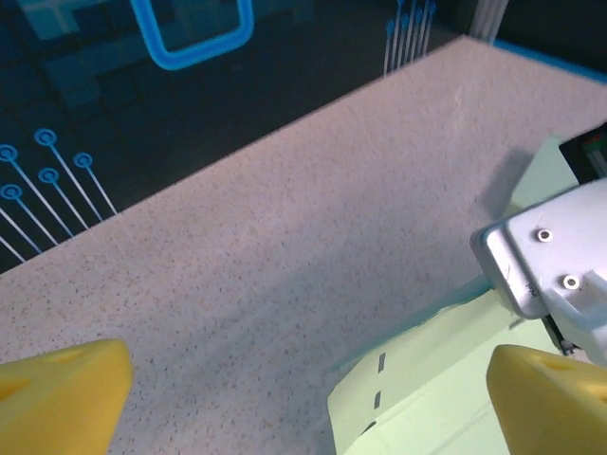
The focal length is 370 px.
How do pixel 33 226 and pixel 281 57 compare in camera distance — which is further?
pixel 281 57

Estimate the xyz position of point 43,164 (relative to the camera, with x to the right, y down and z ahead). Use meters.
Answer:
(-0.269, -0.065, 0.377)

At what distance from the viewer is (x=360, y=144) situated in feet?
1.761

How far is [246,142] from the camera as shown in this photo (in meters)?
0.537

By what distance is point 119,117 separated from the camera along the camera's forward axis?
0.400m

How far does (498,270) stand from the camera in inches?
5.98

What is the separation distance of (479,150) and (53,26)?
51.3 cm

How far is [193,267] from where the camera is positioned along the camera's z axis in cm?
40.5

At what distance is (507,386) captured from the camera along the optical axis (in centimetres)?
8.4

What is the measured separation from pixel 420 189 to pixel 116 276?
37.6 centimetres

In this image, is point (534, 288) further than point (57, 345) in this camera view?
No

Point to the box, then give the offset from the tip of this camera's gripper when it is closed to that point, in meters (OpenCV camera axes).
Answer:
(427, 380), offset (0.095, 0.086, 0.194)

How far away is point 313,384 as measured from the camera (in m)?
0.320

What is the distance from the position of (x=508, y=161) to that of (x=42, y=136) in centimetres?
55.8

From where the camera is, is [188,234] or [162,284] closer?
[162,284]

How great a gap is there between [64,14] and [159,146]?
0.527ft

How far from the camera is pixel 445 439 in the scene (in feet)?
0.891

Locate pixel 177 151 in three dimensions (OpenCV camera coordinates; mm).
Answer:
(-161, -97, 471)
